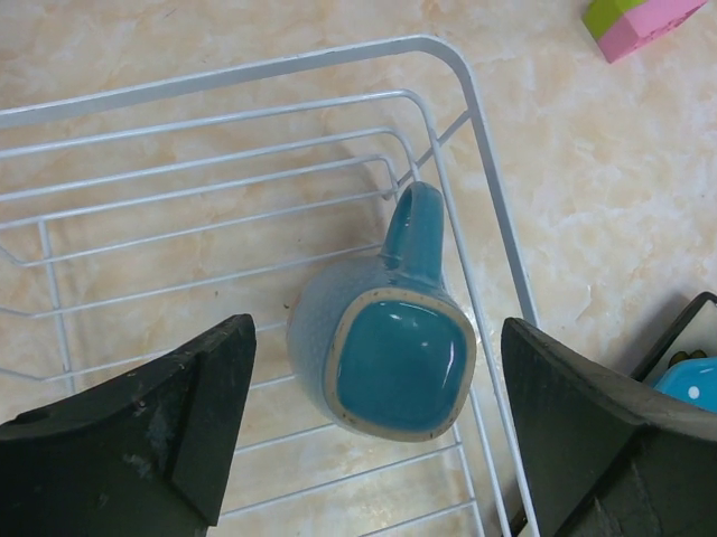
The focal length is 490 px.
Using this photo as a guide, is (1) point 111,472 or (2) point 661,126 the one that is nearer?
(1) point 111,472

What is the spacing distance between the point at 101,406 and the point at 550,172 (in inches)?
12.03

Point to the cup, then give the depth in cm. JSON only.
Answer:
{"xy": [384, 347], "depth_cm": 15.8}

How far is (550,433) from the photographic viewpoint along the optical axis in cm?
10.5

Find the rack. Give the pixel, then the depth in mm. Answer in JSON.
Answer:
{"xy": [227, 73], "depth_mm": 194}

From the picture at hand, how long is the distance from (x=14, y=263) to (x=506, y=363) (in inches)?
11.02

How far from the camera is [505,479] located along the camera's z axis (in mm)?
288

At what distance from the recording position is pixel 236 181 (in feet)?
0.974

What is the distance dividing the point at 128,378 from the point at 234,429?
0.042 metres

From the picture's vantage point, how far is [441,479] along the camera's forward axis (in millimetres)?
285

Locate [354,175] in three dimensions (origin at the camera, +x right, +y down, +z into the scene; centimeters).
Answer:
(-0.2, -5.9, 30.6)

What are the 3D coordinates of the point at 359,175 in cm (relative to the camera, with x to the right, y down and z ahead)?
(0.0, -5.9, 30.6)

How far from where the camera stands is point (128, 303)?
0.283m

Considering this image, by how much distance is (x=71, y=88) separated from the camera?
297mm

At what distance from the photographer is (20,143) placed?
28.9 centimetres

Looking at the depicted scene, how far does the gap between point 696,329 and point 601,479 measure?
0.269 m

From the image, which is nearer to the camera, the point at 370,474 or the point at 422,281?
the point at 422,281

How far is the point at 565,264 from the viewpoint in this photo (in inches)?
12.23

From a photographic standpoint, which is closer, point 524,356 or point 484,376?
point 524,356
